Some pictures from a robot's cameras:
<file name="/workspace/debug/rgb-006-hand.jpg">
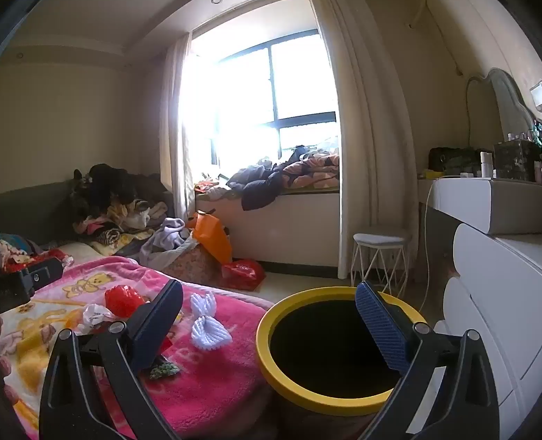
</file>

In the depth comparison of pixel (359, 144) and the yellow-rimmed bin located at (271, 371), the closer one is the yellow-rimmed bin located at (271, 371).
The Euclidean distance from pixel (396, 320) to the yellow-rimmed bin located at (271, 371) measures 0.19 m.
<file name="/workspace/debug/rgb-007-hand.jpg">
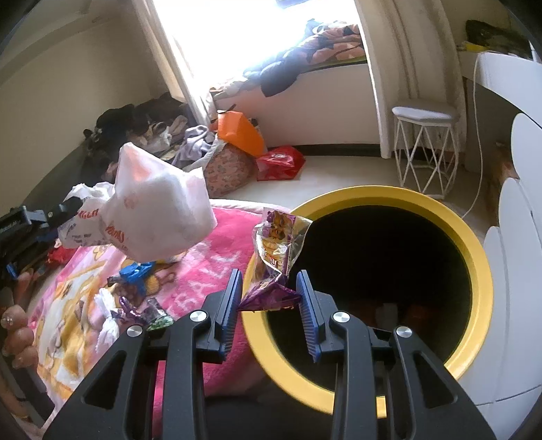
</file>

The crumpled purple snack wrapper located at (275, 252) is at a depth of 0.12 m.
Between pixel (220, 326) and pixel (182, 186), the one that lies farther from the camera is pixel (182, 186).
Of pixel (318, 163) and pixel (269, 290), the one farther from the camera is pixel (318, 163).
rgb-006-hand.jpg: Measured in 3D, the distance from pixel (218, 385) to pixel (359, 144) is 1.32 m.
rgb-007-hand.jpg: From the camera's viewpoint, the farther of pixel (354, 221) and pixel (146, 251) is pixel (354, 221).
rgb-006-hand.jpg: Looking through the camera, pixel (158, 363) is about 0.22 m away.
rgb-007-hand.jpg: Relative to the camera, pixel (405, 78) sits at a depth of 0.75 m.
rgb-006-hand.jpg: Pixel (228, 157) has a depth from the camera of 2.59 m.
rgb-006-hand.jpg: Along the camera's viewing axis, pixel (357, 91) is 1.12 m out.
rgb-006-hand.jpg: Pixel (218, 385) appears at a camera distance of 0.22 m.
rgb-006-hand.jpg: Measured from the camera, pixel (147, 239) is 1.63 m away.
